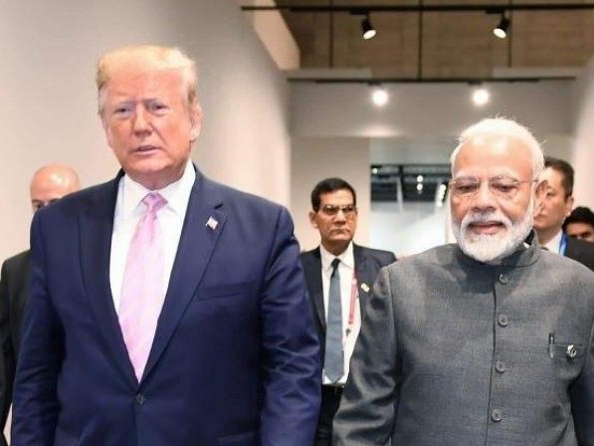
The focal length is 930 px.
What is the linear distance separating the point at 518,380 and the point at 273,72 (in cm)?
929

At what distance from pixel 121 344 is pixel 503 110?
10909 mm

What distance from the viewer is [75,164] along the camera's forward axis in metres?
4.79

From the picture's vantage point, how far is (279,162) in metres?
11.6

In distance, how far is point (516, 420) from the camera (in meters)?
2.02

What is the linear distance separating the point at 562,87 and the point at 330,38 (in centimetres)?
342

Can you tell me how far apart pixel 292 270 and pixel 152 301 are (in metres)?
0.33

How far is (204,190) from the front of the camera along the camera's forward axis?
84.3 inches

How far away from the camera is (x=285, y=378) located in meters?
2.06

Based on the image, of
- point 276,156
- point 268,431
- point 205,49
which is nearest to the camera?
point 268,431

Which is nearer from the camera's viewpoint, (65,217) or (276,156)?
(65,217)

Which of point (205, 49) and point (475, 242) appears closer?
point (475, 242)

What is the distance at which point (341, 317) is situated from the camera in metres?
4.48

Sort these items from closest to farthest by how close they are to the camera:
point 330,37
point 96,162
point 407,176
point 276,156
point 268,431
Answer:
point 268,431
point 96,162
point 276,156
point 330,37
point 407,176

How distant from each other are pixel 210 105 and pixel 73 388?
5.46 m

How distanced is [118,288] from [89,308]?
0.08 metres

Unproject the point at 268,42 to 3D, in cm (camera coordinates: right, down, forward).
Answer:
(-36, -223, 1149)

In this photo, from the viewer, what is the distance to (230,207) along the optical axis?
2.14 m

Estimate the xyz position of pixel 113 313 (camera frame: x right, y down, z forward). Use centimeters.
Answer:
(-39, 19, 198)

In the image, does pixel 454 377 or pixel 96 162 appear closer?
pixel 454 377

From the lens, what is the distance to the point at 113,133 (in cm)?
206

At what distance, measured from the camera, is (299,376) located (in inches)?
81.3

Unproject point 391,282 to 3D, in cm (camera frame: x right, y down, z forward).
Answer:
(22, 14, 218)
